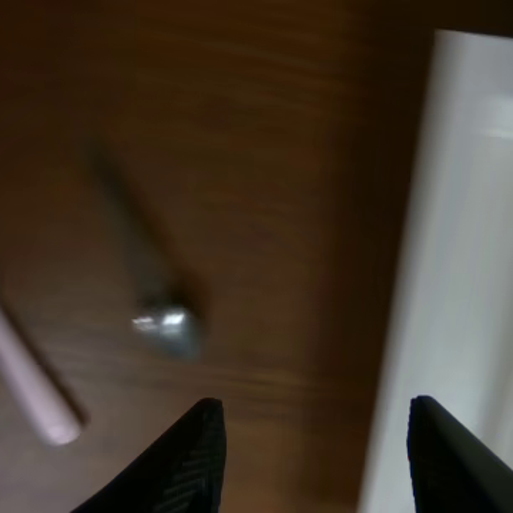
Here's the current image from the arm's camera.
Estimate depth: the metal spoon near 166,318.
approximately 0.252 meters
